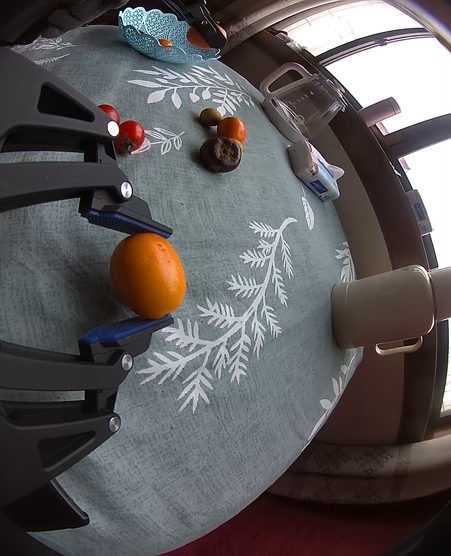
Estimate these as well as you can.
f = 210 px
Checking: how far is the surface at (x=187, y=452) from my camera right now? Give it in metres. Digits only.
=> 0.112
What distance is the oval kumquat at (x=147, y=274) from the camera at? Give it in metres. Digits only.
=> 0.089
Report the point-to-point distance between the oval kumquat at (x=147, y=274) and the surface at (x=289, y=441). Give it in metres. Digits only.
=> 0.229
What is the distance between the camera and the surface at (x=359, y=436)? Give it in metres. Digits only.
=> 0.505
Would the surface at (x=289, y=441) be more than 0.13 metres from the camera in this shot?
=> yes
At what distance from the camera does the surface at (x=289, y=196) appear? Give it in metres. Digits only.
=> 0.299
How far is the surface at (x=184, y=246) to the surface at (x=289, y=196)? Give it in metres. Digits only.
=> 0.215
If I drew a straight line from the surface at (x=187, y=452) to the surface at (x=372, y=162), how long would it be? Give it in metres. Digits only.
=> 0.723
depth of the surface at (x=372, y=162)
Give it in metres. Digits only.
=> 0.439
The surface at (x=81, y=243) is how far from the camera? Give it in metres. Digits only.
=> 0.109
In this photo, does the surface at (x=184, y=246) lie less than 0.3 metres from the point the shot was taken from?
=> yes
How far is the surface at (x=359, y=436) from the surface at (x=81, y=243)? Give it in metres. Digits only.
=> 0.952
